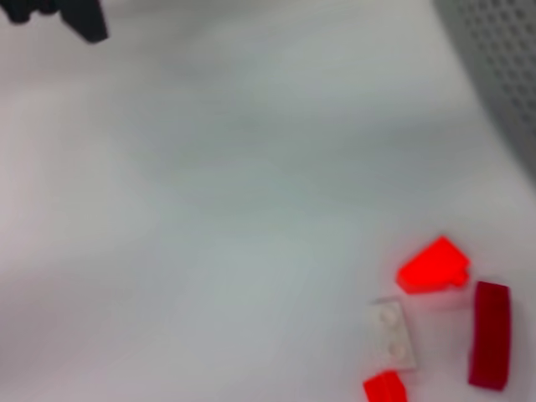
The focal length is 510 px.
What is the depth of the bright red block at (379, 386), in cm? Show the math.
Real size ≈ 1.9 cm
Opposite edges: (363, 386), (404, 386)
Size in the image = 404 - 363 = 41 px
Depth = focal length × real size / size in the image = 510 × 1.9 / 41 = 23.6 cm
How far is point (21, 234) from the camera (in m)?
0.33
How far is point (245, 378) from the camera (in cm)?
26.4
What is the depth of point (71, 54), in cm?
40.1
